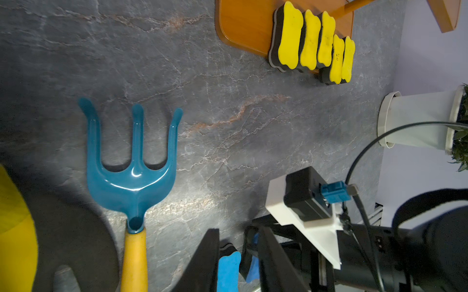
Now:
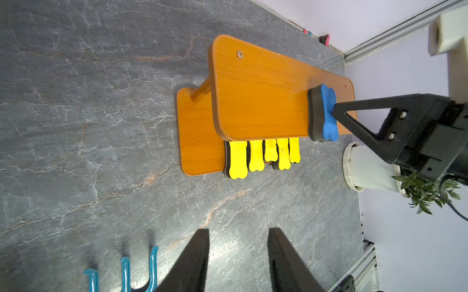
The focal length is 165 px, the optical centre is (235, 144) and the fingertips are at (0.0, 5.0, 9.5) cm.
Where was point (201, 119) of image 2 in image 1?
out of view
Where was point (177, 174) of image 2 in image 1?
[210, 34]
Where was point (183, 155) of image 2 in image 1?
[223, 7]
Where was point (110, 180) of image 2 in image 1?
out of view
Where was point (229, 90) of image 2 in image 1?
out of view
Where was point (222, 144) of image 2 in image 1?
[271, 15]
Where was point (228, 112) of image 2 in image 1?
out of view
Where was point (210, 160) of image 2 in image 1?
[254, 32]
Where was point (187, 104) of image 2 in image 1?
out of view
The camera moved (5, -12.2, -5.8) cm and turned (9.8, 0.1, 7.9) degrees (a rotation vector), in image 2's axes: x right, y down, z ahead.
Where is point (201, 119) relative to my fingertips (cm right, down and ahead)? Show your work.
In image 1: out of view, so can't triangulate
Depth by eye ~ 28.0 cm
Right of the camera ~ -5.8 cm
Down from the camera ~ -3.9 cm
Offset = (right, down, depth) - fingertips = (-5.8, -3.9, 28.0) - (0.0, 5.0, 9.5) = (-5.8, -8.9, 18.5) cm
Between the fingers? no
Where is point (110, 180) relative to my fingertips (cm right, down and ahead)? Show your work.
In image 1: out of view, so can't triangulate
Depth by eye ~ 21.2 cm
Right of the camera ~ -16.2 cm
Down from the camera ~ 4.5 cm
Offset = (right, down, depth) - fingertips = (-16.2, 4.5, 21.2) - (0.0, 5.0, 9.5) = (-16.2, -0.5, 11.7) cm
Between the fingers? no
